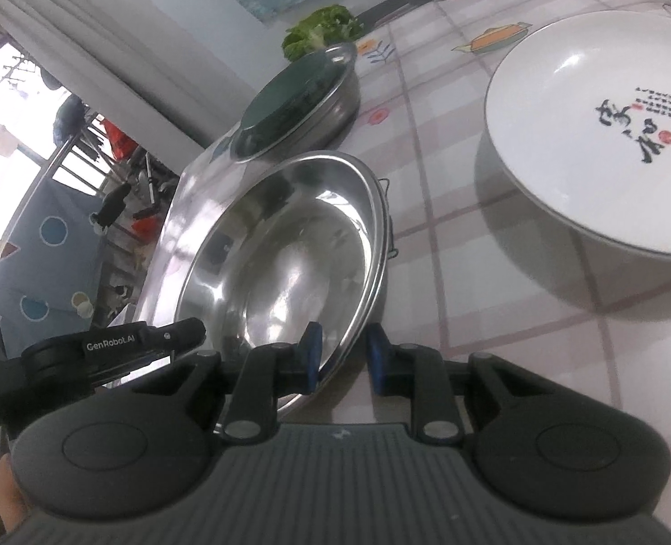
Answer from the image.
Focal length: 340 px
Please compute the straight-line distance between point column 604, row 163 and point column 263, row 46. Measure in cm. Round it.

211

Can you tell how far point column 242, row 341 is from the camera? Measure in cm. Round it.

22

Which is the far one, point column 263, row 46 or the white plate seen at column 598, row 131?

point column 263, row 46

Point column 242, row 341 and the white plate seen at column 598, row 131: distance? Measure in cm. Round it.

26

Can you estimate how far point column 79, row 325 is from point column 77, row 210? Measure in cm. Round it.

82

How far is point column 192, row 92 from point column 202, row 393? Measure in cm. Round it.

190

From this vantage point, how far off is point column 604, row 163? Measure in cm. Round it.

12

Which is nearer to the camera, would you say: point column 192, row 92 or point column 77, row 210?

point column 192, row 92

